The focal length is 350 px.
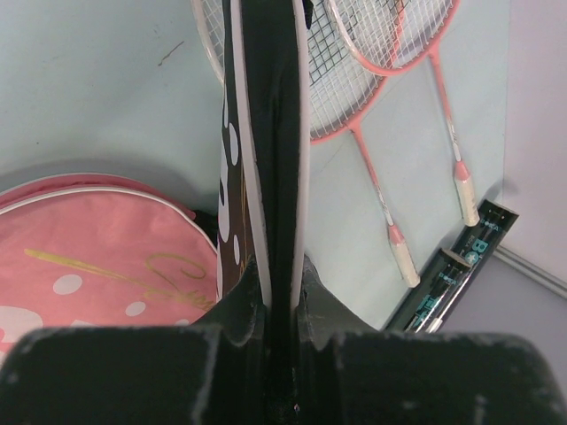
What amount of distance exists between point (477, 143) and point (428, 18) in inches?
10.90

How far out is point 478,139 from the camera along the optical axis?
0.568 metres

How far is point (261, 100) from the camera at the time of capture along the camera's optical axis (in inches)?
3.56

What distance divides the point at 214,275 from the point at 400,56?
0.312 m

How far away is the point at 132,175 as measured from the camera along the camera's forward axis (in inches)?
11.04

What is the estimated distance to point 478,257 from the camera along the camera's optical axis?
70.2cm

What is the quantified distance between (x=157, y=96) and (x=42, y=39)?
0.244ft

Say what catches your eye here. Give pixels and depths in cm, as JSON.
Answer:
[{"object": "rackets", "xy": [374, 68], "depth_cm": 34.7}]

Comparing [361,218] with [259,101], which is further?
[361,218]

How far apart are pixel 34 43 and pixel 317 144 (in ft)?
0.832

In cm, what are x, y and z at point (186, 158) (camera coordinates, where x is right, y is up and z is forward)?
(-8.6, 4.9, 29.9)

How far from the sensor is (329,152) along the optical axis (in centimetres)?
39.4

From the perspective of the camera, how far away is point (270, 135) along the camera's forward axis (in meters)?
0.091

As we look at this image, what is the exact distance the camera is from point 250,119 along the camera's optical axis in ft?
0.297

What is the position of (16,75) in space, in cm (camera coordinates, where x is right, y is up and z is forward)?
(-16.5, 8.5, 20.9)

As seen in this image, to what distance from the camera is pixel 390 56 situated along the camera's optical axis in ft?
1.195

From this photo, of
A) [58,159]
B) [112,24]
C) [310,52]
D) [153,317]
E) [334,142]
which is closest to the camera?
[112,24]
